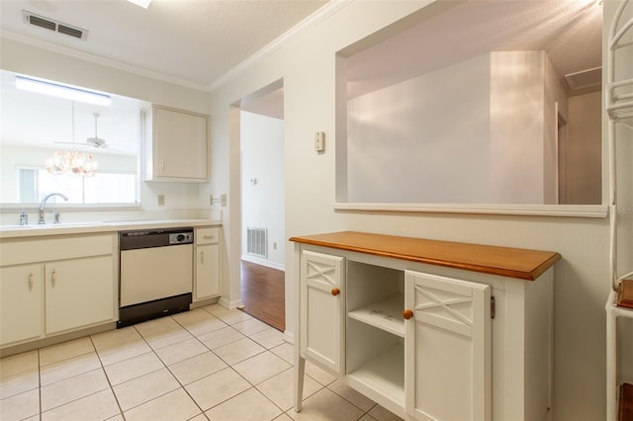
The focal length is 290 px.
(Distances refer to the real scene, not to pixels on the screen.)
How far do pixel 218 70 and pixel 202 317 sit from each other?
2407 mm

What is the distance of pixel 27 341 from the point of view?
205 cm

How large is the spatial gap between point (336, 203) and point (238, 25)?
150cm

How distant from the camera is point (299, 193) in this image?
2.22 m

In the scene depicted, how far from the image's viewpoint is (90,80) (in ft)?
8.39

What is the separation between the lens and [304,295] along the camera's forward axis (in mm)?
1502

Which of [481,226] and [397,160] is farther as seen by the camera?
[397,160]

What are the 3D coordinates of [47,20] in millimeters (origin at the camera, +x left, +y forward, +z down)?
(1871, 2016, -1327)

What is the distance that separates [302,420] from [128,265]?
77.4 inches

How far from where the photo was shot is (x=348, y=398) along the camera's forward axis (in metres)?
1.61

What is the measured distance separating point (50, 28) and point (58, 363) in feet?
7.76

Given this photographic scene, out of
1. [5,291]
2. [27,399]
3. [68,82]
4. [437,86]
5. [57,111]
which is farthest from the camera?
[57,111]

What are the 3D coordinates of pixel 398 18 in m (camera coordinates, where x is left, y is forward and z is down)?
(-0.45, 1.58, -1.05)

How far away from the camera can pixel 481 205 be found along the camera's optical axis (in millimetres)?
1311

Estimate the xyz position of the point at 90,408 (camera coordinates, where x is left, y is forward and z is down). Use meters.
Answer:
(1.19, 1.52, 1.04)

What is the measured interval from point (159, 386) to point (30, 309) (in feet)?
4.01

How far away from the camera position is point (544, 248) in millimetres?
1142

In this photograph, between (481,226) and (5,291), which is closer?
(481,226)

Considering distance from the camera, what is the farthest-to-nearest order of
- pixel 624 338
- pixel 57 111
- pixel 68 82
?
pixel 57 111, pixel 68 82, pixel 624 338

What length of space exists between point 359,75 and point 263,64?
1.11 meters

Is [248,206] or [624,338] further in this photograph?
[248,206]

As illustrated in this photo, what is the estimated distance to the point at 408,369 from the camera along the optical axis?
42.2 inches

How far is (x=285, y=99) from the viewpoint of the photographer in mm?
2326
